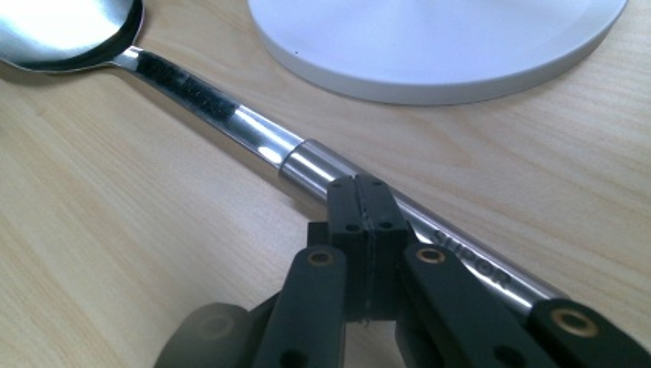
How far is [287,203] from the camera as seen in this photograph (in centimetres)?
13.4

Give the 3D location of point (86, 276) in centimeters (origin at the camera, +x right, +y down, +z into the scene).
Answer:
(-9.3, 3.6, 12.9)

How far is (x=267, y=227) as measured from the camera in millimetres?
131

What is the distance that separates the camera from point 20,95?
0.193 m

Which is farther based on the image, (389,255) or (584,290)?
(584,290)

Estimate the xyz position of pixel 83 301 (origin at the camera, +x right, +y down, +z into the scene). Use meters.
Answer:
(-0.090, 0.044, 0.124)

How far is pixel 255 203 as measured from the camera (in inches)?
5.41

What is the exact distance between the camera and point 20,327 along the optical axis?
12.1 centimetres

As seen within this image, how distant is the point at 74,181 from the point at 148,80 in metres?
0.063

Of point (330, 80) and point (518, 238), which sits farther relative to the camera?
point (330, 80)

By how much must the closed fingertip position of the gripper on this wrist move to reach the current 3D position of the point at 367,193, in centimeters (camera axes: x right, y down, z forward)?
(0.3, -0.4, -2.1)

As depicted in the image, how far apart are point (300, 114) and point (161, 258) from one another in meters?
0.087

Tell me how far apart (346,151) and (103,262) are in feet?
0.354

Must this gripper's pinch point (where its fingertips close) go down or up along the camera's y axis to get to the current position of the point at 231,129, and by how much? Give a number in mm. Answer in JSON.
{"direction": "up", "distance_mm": 31}

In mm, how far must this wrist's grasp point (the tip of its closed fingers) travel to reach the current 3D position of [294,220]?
29

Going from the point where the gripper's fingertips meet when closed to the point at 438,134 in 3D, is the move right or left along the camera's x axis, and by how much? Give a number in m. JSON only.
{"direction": "right", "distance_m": 0.040}

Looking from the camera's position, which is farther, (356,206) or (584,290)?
(584,290)

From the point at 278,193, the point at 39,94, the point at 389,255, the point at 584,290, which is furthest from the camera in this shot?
the point at 39,94

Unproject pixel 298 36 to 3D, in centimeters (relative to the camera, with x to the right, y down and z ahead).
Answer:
(-1.4, -7.7, 17.4)

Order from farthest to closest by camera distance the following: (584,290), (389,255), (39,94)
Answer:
(39,94), (584,290), (389,255)

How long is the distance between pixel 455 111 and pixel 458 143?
18mm

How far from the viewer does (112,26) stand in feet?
0.676

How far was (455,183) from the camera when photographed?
0.431 feet

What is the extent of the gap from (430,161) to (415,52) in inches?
2.21

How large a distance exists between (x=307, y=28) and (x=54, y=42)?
6.17 inches

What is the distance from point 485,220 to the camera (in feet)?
0.401

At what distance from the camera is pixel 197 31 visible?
207 mm
